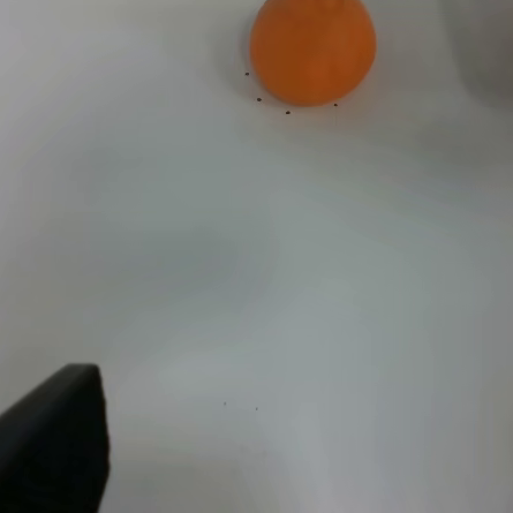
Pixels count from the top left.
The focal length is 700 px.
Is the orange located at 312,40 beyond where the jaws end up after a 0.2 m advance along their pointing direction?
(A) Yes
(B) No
(A) Yes

